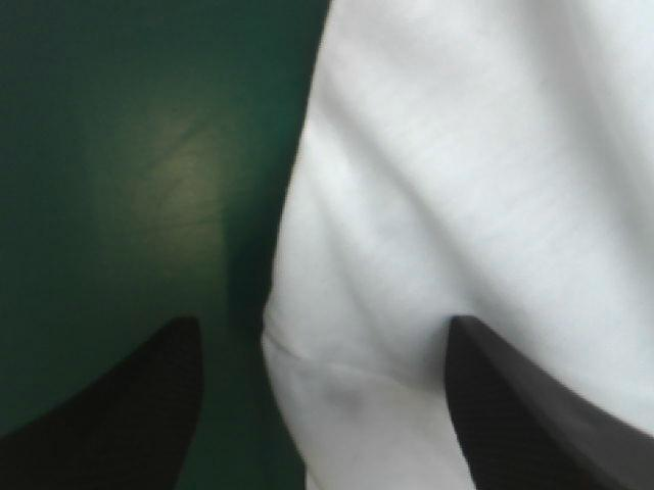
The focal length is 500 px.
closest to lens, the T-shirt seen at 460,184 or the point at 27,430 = The point at 27,430
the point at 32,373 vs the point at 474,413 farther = The point at 32,373
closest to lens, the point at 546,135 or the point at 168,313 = The point at 546,135
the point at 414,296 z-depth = 120 mm
